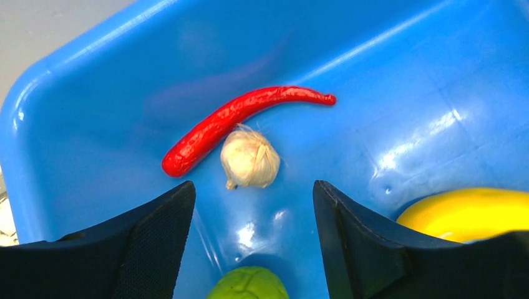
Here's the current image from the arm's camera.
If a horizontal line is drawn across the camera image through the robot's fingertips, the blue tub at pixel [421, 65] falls above it.
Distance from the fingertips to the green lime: 8.2 centimeters.
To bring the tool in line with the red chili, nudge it left.
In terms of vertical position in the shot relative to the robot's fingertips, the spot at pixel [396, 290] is further down.
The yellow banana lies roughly 14.1 centimeters from the fingertips.
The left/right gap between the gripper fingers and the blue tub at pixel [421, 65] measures 13.8 centimeters right.
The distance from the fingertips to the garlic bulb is 5.2 centimeters.
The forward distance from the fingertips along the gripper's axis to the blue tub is 11.8 centimeters.
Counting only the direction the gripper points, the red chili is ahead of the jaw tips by 7.4 centimeters.
